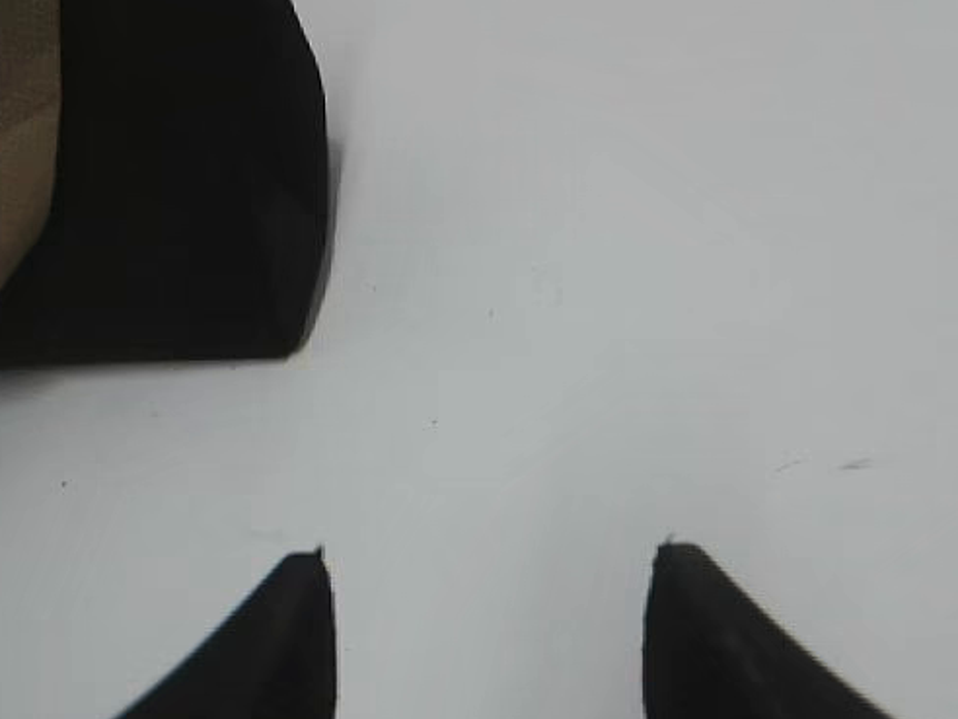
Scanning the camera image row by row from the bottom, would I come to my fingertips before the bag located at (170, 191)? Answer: Yes.
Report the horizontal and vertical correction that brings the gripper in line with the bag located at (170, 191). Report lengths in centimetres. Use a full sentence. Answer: To point right at the bag located at (170, 191), I need to shift 11.7 centimeters left and 0.5 centimeters up.
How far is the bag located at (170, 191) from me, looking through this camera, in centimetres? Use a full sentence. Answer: The depth at the bag located at (170, 191) is 36.0 centimeters.
